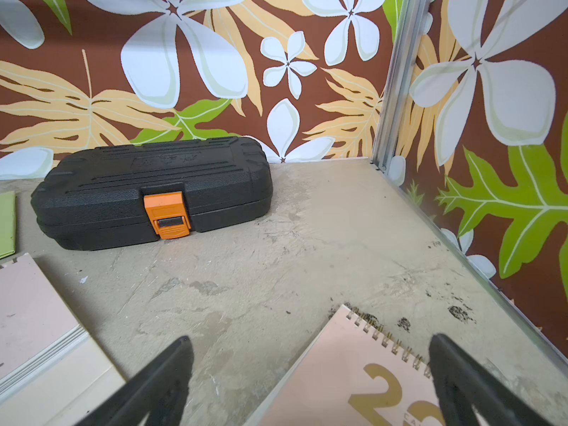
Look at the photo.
* **the black case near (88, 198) separation from fingertips:** 276 mm.
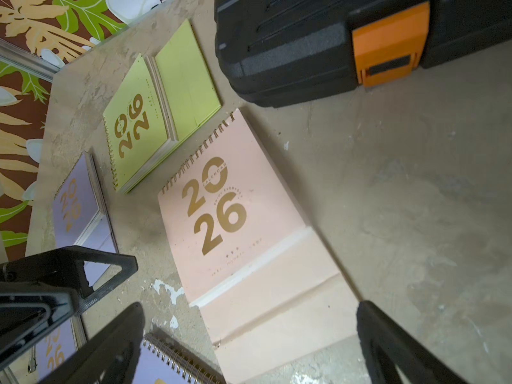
* **the pale pink calendar separation from fingertips:** 131 mm.
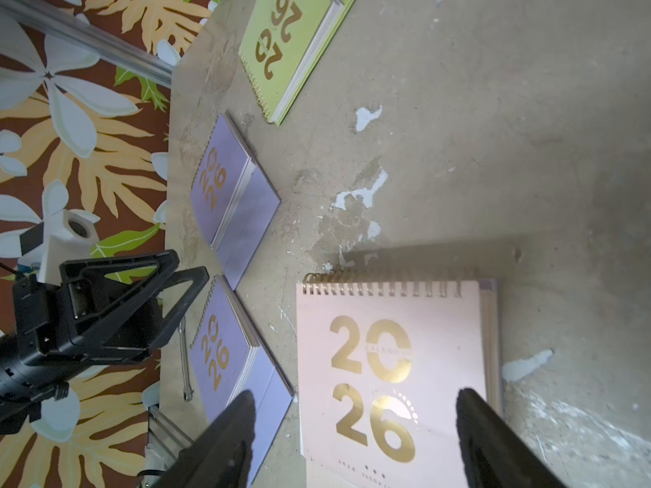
* **the lime green calendar separation from fingertips:** 369 mm.
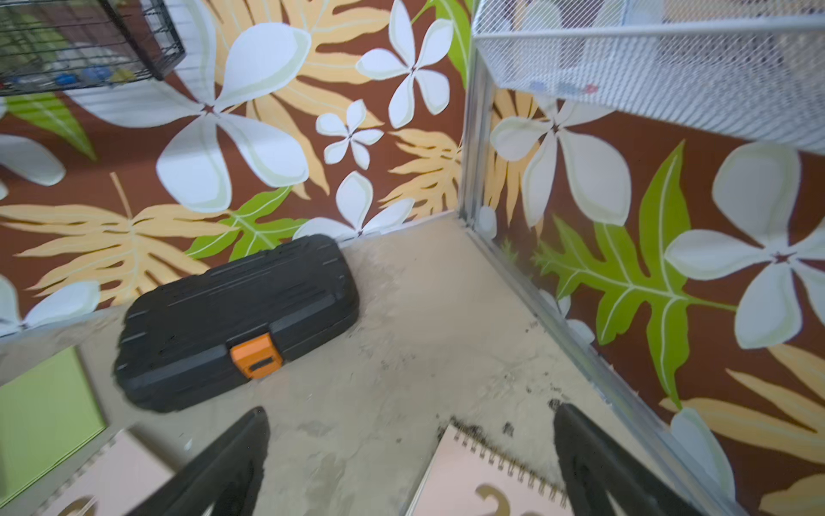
* **the black case near (285, 293) separation from fingertips:** 284 mm.
